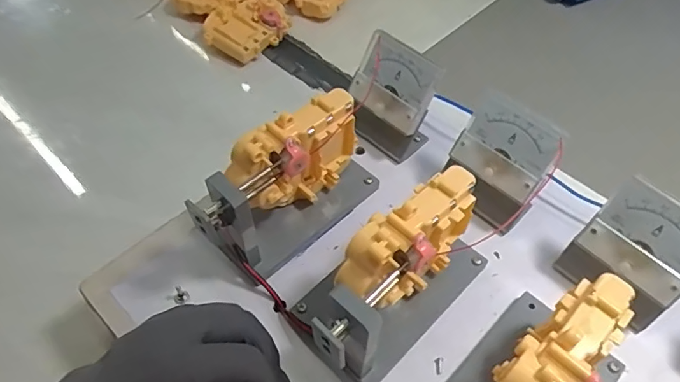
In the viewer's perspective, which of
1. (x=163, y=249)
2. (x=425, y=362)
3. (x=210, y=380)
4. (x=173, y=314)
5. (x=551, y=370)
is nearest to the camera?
(x=551, y=370)

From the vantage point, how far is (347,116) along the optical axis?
330mm

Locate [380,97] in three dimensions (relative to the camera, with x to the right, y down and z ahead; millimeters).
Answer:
(31, -71, 380)

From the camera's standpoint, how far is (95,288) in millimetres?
326

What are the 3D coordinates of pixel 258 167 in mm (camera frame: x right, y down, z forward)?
(-49, -14, 299)

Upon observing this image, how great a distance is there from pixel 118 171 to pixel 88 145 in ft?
0.12

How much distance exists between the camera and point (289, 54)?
58.3 centimetres

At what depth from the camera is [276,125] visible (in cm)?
30.6

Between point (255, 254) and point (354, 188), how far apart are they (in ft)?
0.31

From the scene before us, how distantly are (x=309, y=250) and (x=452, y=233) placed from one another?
3.88 inches

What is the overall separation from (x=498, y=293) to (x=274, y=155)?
6.88 inches

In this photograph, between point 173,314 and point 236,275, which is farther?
point 236,275

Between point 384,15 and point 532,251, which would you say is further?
point 384,15

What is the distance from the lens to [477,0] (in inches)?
25.96

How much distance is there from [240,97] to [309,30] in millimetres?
124

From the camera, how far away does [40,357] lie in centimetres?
39.2

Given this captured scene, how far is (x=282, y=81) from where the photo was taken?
540 millimetres

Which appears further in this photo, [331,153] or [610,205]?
[331,153]

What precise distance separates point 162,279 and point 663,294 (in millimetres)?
314

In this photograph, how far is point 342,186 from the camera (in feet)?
1.22

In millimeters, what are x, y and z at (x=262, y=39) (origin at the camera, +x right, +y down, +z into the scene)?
(-87, -169, 557)

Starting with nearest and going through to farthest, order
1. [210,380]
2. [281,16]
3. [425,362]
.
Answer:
1. [210,380]
2. [425,362]
3. [281,16]

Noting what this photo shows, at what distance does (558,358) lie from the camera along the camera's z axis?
0.23 m
